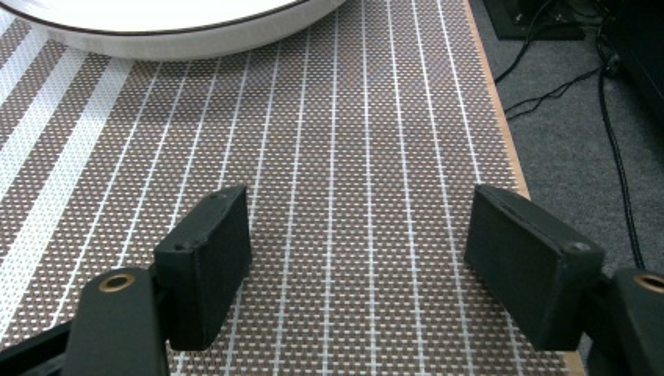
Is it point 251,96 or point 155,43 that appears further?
point 251,96

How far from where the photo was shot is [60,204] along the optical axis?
0.11m

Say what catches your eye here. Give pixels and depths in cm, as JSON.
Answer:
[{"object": "striped mat", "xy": [353, 141], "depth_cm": 12.8}, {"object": "white plate", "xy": [157, 35], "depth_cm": 10.9}]

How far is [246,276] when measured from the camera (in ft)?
0.34

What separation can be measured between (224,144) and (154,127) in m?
0.03

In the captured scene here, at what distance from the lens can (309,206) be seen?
114 millimetres

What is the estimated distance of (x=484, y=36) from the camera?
1193 mm

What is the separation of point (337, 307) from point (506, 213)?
52mm

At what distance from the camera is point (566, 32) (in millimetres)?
1172

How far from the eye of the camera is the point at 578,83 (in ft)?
3.52

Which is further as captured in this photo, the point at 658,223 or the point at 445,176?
the point at 658,223

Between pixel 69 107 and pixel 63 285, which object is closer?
pixel 63 285

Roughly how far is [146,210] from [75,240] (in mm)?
22

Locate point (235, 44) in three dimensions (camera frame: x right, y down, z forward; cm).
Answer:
(-3.4, -5.2, 12.2)

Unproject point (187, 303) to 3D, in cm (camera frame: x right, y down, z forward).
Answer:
(-2.7, 2.2, 6.4)

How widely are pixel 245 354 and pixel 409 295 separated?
0.05 metres

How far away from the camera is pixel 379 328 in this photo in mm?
95

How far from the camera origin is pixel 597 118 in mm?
1004
